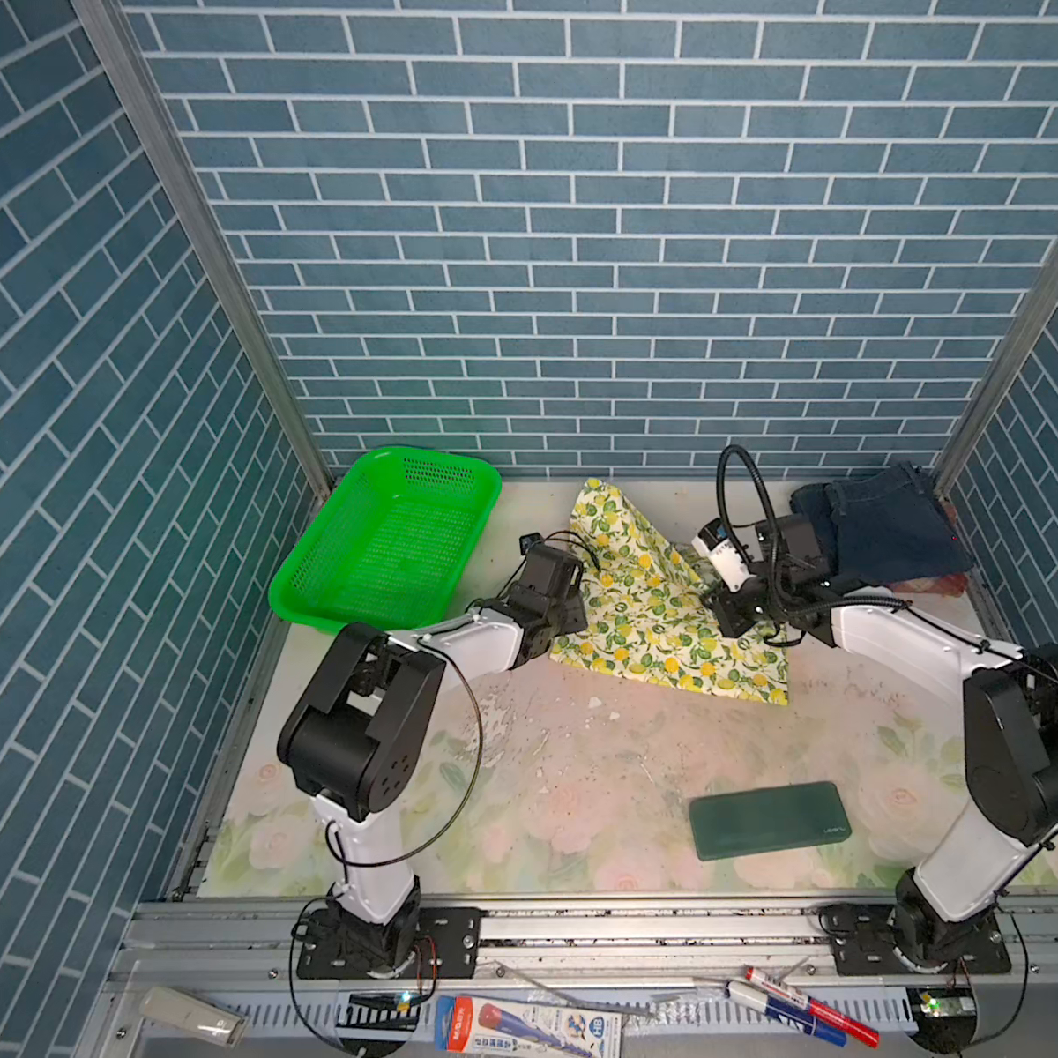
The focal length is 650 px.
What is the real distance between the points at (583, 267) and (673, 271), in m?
0.13
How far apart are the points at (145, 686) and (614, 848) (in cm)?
60.9
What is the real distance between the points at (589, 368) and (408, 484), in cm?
40.0
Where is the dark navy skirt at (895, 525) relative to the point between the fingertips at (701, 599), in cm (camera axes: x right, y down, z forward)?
35.0, -11.2, 15.8
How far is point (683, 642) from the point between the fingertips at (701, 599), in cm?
9.5
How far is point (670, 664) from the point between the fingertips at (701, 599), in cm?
11.8
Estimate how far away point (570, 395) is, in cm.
113.6
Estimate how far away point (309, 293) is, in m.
0.98
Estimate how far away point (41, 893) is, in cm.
64.0
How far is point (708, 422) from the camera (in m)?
1.18
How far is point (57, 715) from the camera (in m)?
0.67
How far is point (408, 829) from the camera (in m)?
0.84
